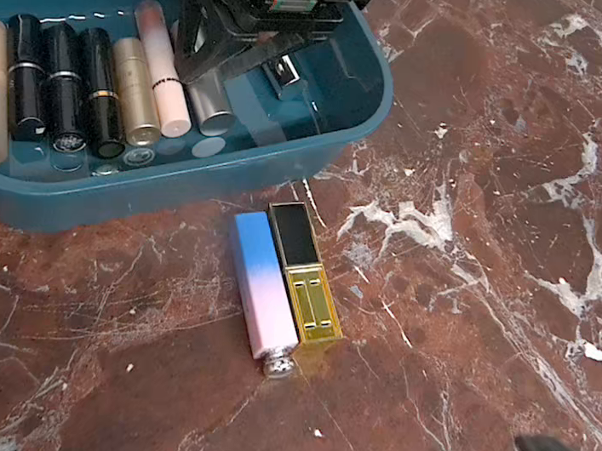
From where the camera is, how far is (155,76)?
0.333m

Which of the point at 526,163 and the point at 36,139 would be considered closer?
the point at 36,139

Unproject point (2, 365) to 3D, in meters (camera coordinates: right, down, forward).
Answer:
(-0.138, 0.060, 0.258)

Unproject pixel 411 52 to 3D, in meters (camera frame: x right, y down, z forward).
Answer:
(0.086, -0.131, 0.458)

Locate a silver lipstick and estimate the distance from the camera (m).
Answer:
(214,105), 0.341 m

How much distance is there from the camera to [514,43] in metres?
0.513

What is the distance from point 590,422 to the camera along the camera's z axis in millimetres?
369

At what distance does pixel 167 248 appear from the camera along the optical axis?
12.29 inches

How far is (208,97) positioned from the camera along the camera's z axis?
0.340 m

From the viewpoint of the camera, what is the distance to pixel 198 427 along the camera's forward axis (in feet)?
0.924

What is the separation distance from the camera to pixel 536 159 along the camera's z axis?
454mm

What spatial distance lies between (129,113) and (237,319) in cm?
12.4

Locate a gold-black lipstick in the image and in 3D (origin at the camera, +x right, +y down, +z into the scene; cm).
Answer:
(304, 276), at (0.0, 2.3, 31.3)

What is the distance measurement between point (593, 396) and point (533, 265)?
0.077 meters

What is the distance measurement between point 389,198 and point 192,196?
139mm

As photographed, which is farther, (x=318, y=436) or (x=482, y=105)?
(x=482, y=105)

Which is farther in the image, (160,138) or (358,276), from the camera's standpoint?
(358,276)

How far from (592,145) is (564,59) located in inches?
3.48

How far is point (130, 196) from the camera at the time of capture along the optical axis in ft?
0.878
